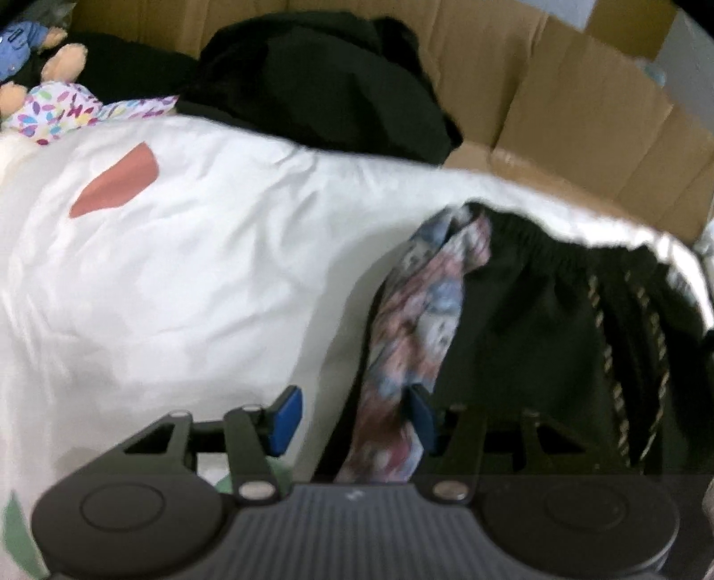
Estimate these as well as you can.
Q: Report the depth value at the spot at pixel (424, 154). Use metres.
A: 0.286
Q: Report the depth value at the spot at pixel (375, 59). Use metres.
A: 0.250
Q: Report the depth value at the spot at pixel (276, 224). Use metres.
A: 0.237
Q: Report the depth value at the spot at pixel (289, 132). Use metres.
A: 0.265
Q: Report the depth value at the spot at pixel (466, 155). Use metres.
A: 0.363
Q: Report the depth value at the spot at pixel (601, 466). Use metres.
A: 0.055
